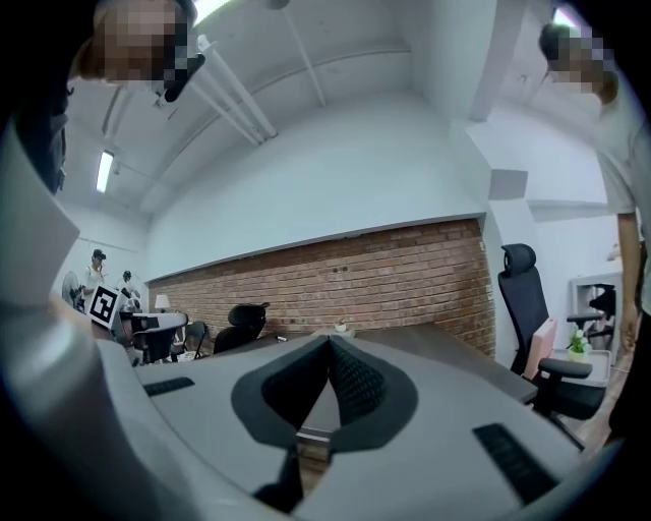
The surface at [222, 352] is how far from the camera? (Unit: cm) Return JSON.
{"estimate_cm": 66.4}

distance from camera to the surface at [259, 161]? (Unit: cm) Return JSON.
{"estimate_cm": 135.5}

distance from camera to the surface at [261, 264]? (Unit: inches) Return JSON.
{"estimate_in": 50.2}

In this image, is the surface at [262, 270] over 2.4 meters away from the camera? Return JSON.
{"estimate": false}

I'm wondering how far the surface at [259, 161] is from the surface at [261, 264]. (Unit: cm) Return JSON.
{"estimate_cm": 107.0}

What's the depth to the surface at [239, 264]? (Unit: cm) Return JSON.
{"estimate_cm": 135.6}

